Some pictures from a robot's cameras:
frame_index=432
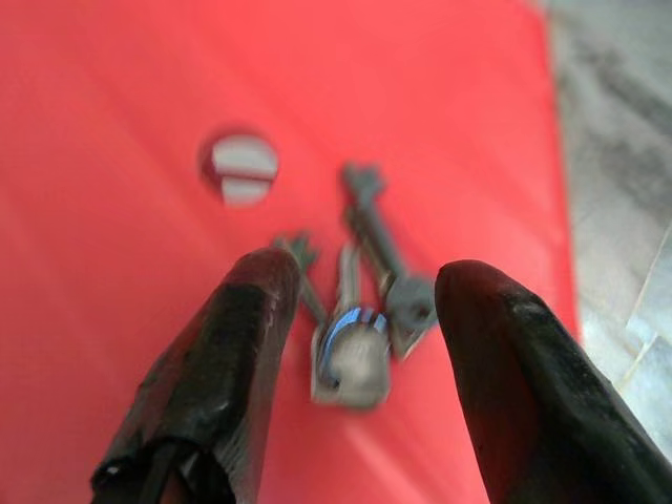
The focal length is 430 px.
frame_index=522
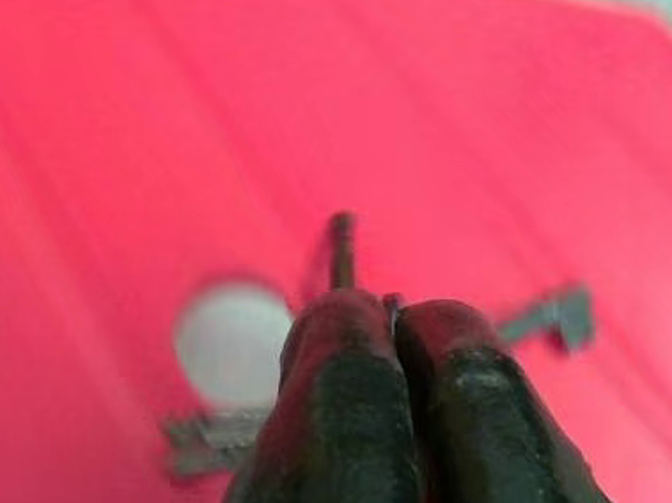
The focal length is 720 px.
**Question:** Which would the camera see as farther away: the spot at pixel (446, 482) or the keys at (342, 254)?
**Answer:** It would be the keys at (342, 254).

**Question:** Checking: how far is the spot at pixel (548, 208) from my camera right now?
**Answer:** Approximately 7.2 inches.

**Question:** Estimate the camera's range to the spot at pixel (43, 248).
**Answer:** The depth is 6.6 inches.

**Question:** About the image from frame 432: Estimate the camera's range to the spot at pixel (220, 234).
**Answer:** The spot at pixel (220, 234) sits about 5.7 inches away.

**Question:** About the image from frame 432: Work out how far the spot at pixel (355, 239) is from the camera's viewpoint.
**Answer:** Roughly 6.3 inches.

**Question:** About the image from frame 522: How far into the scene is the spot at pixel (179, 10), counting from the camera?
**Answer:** About 7.8 inches.

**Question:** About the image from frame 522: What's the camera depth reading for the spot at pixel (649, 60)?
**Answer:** It's roughly 8.2 inches from the lens.

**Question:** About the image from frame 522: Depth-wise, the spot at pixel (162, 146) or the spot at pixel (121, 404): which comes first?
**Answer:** The spot at pixel (121, 404) is closest.

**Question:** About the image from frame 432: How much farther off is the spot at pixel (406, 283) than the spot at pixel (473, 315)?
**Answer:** 2.3 inches, approximately.

